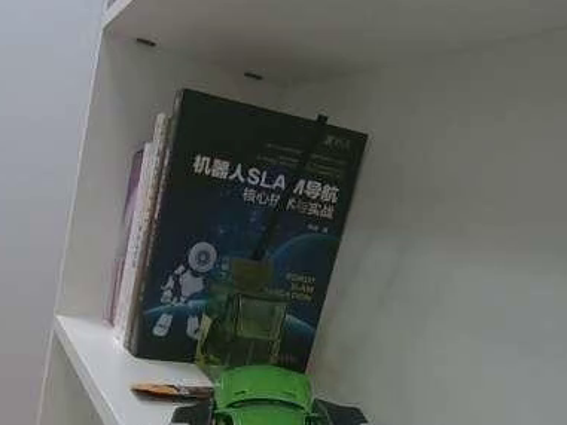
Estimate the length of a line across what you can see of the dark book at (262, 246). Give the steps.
Real span ≈ 18.7 cm
Opposite edges: (154, 220), (332, 264)
Span in the image = √((332 − 154)² + (264 − 220)²) = 183 px
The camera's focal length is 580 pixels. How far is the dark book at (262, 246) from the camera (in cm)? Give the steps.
Depth = focal length × real span / span in the image = 580 × 18.7 / 183 = 59.3 cm
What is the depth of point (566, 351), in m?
0.364
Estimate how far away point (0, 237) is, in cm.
203.1
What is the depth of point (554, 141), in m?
0.388
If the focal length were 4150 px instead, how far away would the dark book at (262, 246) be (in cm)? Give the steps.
Depth = focal length × real span / span in the image = 4150 × 18.7 / 183 = 424.1 cm
